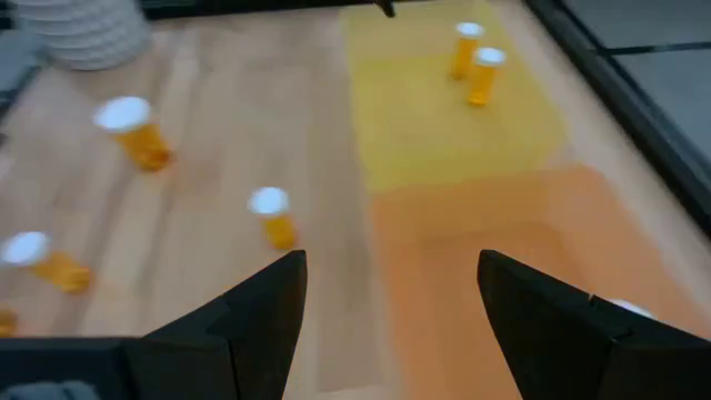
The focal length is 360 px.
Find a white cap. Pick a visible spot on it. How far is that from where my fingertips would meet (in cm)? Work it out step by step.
Where the fingertips would meet: pixel (391, 263), depth ≈ 10.9 cm
White cap: pixel (122, 116), depth ≈ 33.4 cm
Forward = object depth − fingertip depth = 33.4 − 10.9 = 22.5 cm
Right of the fingertips ≈ -22.9 cm
Down from the fingertips ≈ -9.9 cm
Straight-line distance = √(forward² + right² + down²) = √(22.5² + (-22.9)² + (-9.9)²) = 33.6 cm
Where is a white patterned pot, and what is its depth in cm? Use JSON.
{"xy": [92, 32], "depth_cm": 45.2}
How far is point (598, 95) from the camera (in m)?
0.427
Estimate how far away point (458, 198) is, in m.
0.348
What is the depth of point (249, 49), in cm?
51.2
